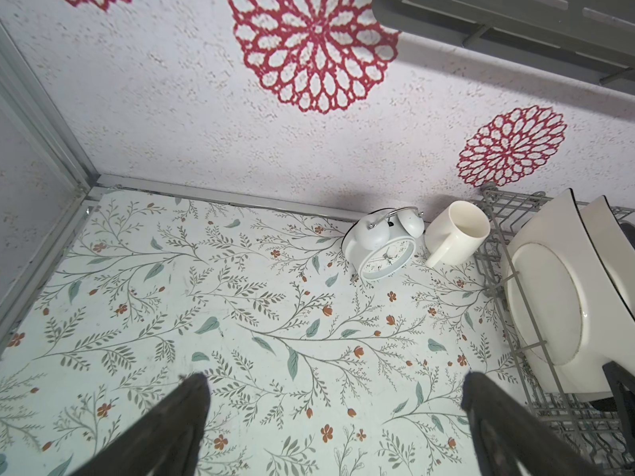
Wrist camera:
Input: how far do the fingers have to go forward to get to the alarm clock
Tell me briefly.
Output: Close to 245 mm.
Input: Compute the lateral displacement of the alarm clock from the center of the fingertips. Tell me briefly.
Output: Roughly 46 mm to the right for the alarm clock.
